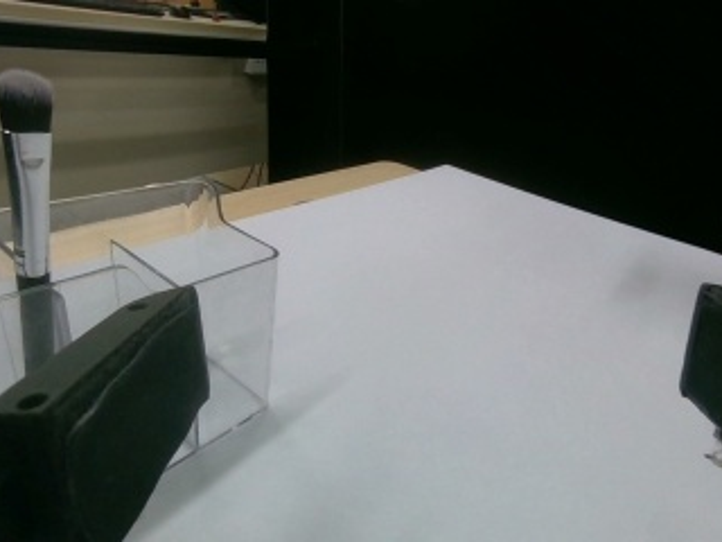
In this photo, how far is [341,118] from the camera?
5.325 ft

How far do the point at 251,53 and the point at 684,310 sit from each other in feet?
4.00

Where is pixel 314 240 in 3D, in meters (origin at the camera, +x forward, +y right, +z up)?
(0.429, -0.039, 0.026)

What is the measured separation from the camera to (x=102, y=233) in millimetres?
208

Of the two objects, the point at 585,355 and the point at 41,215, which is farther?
the point at 585,355

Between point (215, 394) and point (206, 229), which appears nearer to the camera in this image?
point (215, 394)

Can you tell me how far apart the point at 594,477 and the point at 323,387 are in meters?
0.14

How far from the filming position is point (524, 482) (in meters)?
0.23

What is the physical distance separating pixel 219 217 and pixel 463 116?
4.078ft

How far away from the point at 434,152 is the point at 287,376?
1273mm

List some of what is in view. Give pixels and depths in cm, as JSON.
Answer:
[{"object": "divided box", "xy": [238, 319], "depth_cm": 20.5}]

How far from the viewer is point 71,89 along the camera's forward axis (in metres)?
1.36

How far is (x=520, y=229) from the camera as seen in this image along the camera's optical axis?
20.55 inches

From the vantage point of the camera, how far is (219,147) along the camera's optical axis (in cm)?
185.7

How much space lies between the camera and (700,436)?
26.5cm

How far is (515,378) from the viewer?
0.29m

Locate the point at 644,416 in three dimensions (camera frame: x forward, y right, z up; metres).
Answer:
(0.275, 0.167, -0.086)

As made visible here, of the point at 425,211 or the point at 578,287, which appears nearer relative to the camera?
the point at 578,287
